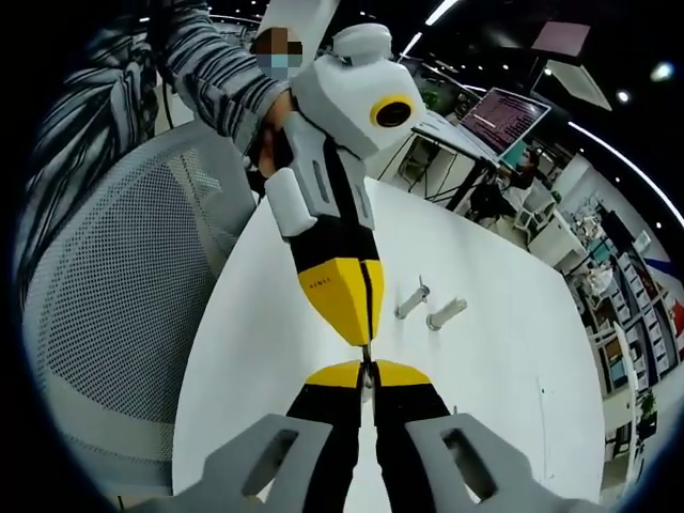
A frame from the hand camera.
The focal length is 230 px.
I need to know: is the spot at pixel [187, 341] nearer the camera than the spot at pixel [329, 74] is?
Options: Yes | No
No
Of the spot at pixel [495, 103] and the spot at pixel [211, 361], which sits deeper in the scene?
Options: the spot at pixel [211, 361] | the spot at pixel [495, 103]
the spot at pixel [495, 103]
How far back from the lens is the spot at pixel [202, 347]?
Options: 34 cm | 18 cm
18 cm
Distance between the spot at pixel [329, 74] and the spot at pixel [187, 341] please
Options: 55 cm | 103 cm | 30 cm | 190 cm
30 cm
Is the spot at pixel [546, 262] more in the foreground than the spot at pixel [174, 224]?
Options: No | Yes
No
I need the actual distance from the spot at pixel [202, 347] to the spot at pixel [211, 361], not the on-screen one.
2 cm
